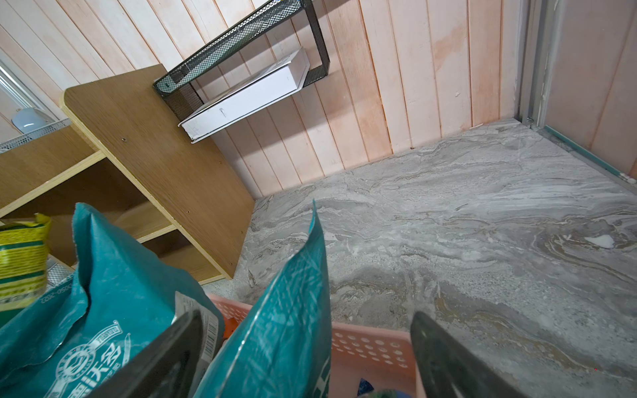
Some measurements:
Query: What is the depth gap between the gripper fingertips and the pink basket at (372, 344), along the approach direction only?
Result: 8.5cm
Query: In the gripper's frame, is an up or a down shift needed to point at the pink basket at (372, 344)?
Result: down
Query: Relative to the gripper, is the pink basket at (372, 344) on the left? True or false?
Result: false
